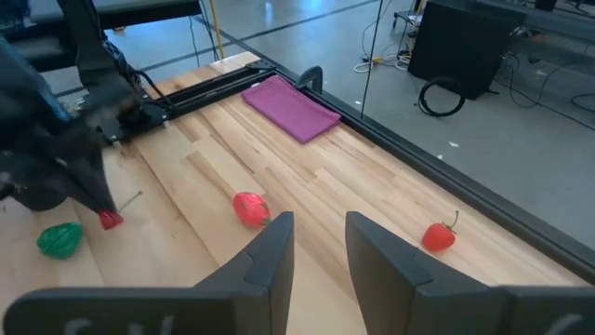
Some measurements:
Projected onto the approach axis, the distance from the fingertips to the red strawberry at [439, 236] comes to 29 cm.
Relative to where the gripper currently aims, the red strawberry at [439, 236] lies 20 cm to the right and 20 cm down.
